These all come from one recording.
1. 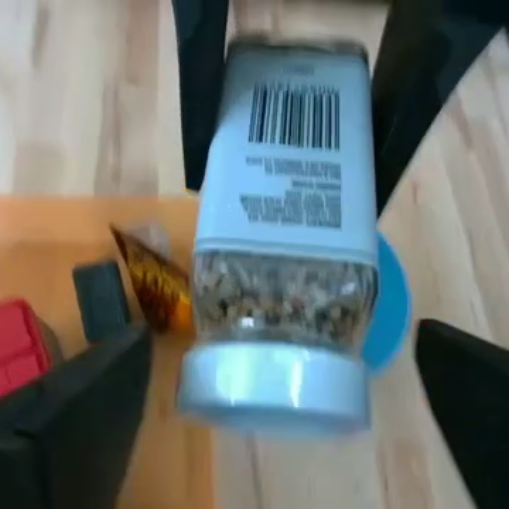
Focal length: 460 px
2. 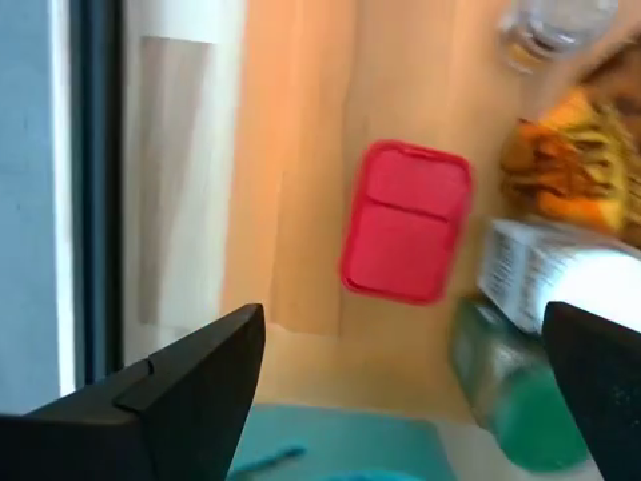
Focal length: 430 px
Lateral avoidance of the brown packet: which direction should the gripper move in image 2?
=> left
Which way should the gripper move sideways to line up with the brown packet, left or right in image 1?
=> left
